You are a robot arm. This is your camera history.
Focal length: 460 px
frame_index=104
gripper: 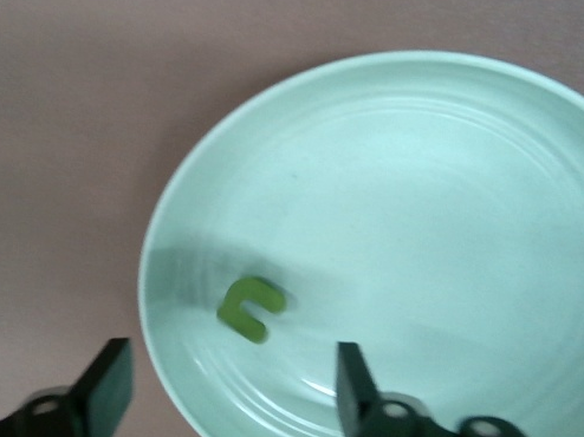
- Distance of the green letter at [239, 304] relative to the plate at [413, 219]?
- Approx. 3.1 in.
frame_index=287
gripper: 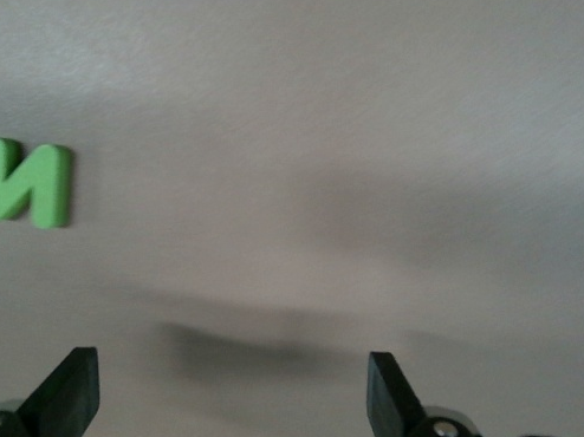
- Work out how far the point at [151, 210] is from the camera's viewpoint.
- Approx. 6.8 in.
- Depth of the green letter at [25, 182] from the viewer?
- Approx. 6.4 in.
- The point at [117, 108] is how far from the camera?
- Approx. 6.5 in.
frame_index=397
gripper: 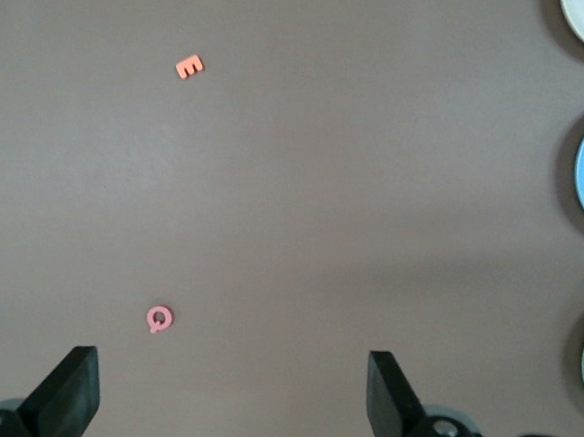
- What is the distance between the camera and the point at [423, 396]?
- Approx. 24.9 in.
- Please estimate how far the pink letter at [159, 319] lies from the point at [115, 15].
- Approx. 15.9 in.
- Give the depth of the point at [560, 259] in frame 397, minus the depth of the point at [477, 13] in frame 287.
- 18.3 in.
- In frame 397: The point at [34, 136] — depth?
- Approx. 22.8 in.
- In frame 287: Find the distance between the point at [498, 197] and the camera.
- Approx. 6.7 in.
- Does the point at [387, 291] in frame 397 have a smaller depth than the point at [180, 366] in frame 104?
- No.
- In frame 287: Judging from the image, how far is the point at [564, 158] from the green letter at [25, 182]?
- Approx. 7.7 in.
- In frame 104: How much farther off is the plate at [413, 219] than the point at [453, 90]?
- Approx. 1.0 in.
